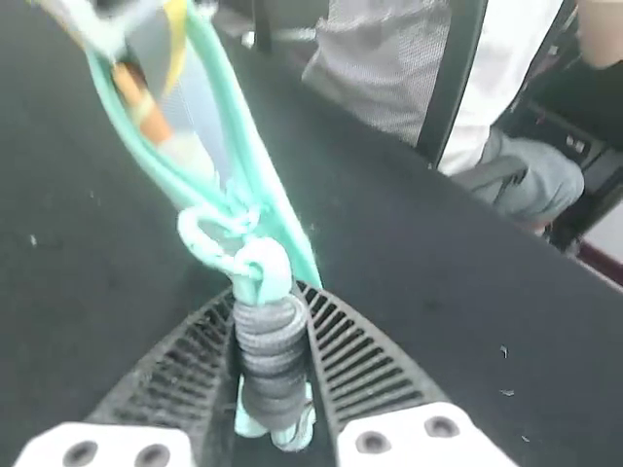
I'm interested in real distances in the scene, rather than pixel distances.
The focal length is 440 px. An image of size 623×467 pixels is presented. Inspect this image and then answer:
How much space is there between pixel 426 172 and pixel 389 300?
0.656 feet

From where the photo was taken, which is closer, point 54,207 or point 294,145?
point 54,207

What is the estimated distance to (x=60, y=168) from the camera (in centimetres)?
36.0

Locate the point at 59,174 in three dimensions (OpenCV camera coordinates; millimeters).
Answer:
(-197, -42, 356)

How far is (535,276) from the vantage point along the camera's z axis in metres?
0.420

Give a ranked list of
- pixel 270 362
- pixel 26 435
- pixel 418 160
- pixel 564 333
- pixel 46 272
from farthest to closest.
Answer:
pixel 418 160 > pixel 564 333 > pixel 46 272 > pixel 26 435 > pixel 270 362

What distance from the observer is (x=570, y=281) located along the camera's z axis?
428 millimetres

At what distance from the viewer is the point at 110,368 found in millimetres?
260

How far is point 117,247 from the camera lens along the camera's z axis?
12.61 inches

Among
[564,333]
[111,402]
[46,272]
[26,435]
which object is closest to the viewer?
[111,402]

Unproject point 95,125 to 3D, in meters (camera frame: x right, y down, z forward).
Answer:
(-0.194, -0.095, 0.411)

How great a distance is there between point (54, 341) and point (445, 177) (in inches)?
16.01

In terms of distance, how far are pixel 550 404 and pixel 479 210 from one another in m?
0.208

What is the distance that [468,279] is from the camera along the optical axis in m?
0.393

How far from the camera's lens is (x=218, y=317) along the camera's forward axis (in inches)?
4.40

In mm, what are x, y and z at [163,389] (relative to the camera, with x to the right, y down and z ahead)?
(-29, 33, 89)

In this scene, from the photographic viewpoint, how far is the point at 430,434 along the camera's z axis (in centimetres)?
7.9

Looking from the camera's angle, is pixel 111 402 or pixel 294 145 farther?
pixel 294 145

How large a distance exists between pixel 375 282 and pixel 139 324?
18.2 centimetres

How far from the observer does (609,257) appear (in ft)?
4.537

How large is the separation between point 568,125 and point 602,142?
87mm

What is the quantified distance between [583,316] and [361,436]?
1.323 feet

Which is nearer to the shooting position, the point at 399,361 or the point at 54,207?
the point at 399,361
